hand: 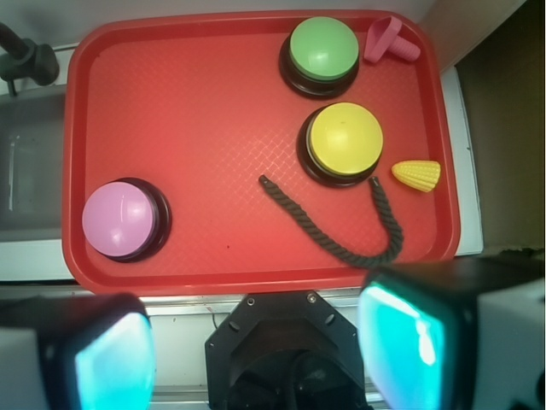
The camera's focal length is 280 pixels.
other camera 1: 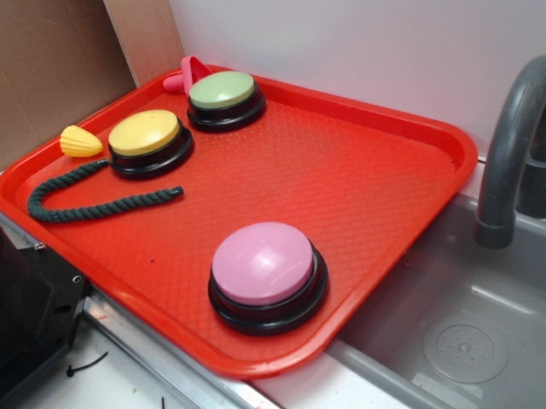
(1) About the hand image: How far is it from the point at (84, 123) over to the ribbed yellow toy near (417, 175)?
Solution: approximately 357 mm
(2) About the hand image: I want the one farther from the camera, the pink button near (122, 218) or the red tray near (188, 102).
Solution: the red tray
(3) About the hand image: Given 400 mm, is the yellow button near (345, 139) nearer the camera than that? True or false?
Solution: true
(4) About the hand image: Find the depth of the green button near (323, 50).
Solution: approximately 281 mm
